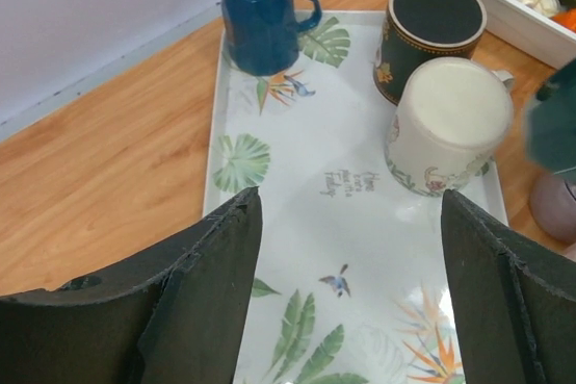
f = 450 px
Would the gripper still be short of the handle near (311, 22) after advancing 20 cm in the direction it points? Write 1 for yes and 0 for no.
1
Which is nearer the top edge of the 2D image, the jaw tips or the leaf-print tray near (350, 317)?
the jaw tips
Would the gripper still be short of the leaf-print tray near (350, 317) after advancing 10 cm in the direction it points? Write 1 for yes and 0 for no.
0
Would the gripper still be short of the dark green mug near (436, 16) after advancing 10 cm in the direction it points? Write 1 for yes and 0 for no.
1
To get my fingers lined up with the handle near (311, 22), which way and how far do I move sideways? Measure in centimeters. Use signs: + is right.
-5.4
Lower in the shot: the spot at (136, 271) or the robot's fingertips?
the spot at (136, 271)
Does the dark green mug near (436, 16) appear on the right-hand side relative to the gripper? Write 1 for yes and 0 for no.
1
